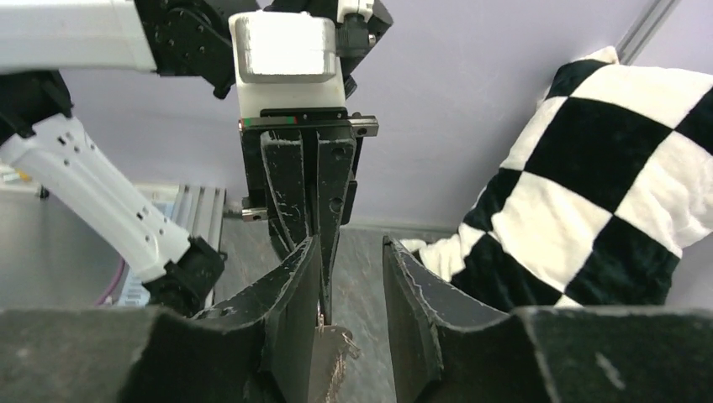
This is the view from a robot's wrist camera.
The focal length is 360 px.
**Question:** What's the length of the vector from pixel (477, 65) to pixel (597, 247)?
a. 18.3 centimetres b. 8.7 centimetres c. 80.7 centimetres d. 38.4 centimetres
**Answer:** d

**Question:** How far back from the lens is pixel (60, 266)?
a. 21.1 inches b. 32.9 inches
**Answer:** a

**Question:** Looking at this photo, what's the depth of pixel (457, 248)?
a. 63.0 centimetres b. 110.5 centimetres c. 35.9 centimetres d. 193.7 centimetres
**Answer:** a

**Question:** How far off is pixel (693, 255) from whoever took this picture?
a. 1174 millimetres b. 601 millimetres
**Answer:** b

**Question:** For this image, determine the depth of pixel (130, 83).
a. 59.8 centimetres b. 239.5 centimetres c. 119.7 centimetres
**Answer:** a

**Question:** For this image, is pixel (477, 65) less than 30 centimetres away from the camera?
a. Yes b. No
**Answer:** b

